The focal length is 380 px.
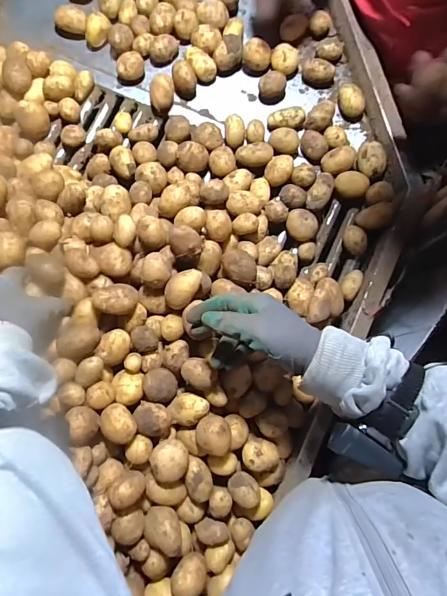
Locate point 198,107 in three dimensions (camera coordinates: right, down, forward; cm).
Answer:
(-4.4, -33.3, 67.3)

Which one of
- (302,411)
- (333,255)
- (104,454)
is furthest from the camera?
(333,255)

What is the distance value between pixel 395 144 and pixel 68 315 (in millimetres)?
560

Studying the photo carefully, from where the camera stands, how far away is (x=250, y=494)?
1.670 feet

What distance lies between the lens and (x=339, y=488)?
0.40 m

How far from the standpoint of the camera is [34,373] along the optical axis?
38.6 cm

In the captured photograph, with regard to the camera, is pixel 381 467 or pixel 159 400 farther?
pixel 159 400

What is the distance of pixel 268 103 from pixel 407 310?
1.391 feet

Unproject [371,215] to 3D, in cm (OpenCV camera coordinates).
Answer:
(23.2, -13.0, 60.3)

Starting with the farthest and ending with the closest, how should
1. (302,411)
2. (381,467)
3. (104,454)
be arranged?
1. (302,411)
2. (104,454)
3. (381,467)

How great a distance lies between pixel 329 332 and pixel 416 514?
0.17m

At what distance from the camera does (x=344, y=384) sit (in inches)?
15.29

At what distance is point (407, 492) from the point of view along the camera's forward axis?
35.2cm

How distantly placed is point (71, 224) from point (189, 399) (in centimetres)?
30.3

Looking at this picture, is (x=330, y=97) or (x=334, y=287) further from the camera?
(x=330, y=97)

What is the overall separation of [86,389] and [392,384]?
0.37 metres

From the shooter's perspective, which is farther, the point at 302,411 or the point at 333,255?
the point at 333,255

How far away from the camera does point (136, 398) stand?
0.52 meters

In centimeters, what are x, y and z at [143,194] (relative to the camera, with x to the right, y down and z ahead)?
(-12.2, -15.9, 58.9)

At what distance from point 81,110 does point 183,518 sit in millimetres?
669

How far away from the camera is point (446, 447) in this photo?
1.110 feet

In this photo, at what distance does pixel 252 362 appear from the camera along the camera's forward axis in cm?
54.3

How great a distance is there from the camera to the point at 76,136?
63.4 centimetres
